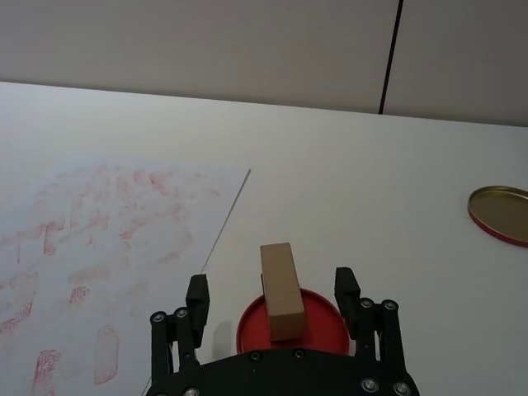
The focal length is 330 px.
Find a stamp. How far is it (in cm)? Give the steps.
Location: (279, 289)
Edge pixels: (274, 243), (290, 340)
Size in the image = sqrt((290 - 274)^2 + (340 - 243)^2) = 98 px
True size: about 5.5 cm
Distance from the camera = focal length * true size / size in the image = 330 * 5.5 / 98 = 18.5 cm
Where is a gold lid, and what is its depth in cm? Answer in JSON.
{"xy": [500, 214], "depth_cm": 26.8}
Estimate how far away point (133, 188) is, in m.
0.318
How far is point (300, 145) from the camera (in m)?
0.362
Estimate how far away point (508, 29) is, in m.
0.318
